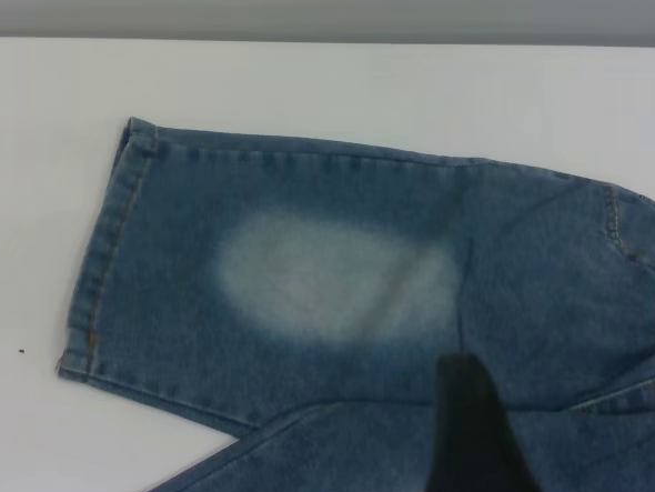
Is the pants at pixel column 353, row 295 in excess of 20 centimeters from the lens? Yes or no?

yes

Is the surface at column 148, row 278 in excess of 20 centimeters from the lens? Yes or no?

yes

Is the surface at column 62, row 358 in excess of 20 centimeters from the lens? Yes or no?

yes

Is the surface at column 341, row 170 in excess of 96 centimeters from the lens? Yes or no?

no

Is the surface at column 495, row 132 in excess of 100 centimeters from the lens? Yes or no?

no

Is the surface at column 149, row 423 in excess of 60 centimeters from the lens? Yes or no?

no

